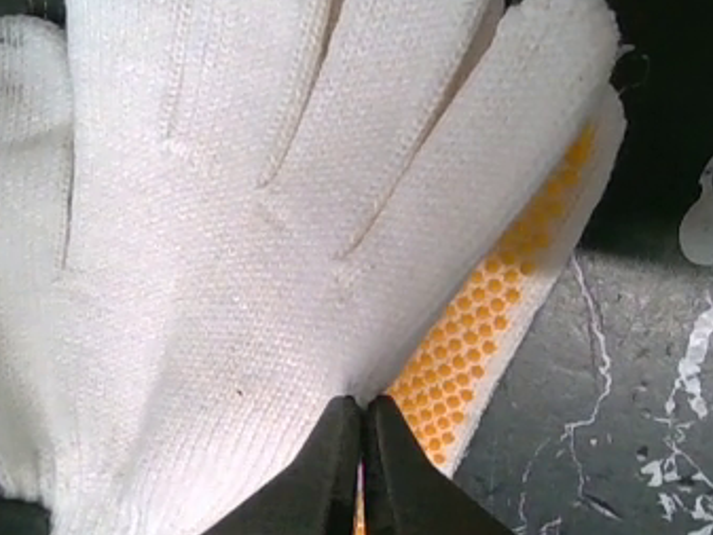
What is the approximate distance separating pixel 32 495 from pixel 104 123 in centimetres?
10.3

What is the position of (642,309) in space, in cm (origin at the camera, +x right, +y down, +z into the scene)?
(5.8, 0.9, 16.7)

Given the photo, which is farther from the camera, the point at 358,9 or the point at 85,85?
the point at 85,85

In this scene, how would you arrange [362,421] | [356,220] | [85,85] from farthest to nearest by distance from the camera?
[85,85], [356,220], [362,421]

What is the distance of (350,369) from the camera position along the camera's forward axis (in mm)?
154

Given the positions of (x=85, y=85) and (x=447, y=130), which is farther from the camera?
(x=85, y=85)

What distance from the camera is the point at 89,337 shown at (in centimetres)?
20.0

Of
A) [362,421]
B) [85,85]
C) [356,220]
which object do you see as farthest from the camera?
[85,85]

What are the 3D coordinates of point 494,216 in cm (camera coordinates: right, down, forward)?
(2.4, -0.9, 14.2)

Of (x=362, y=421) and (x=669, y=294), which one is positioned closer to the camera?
(x=362, y=421)

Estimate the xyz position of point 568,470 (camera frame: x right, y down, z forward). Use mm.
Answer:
(49, 47, 190)

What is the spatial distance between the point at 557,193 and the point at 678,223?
27 mm

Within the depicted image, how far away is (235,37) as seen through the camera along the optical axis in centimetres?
16.0

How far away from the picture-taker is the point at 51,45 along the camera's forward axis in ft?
0.624

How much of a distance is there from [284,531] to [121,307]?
0.121 meters

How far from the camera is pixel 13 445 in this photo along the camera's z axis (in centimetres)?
21.2

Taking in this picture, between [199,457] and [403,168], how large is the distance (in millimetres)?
79

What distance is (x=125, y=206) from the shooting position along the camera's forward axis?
0.184 meters

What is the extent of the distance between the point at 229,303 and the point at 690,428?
10.1 cm

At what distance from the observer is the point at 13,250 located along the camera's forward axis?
7.93 inches

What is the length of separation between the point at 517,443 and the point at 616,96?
0.285 ft

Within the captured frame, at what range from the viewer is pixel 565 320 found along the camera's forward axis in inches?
6.92

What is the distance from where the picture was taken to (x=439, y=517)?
8.8 centimetres
